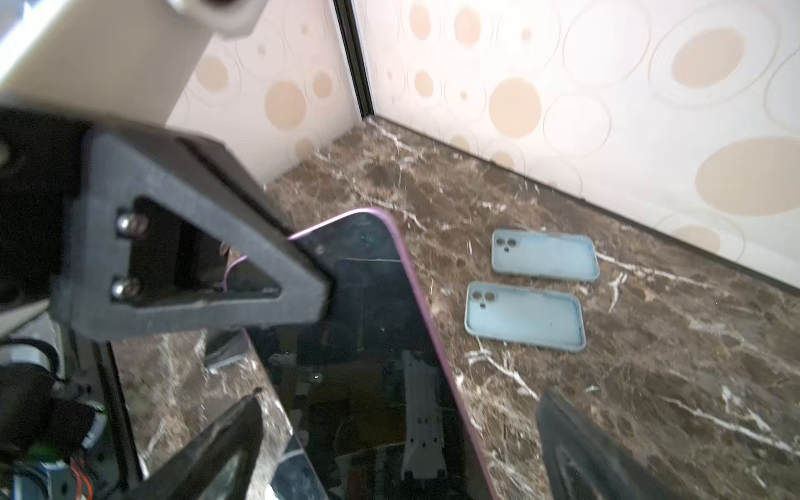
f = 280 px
Do you know how far the fingertips are from the phone at (x=372, y=303)? -> 0.034 m.
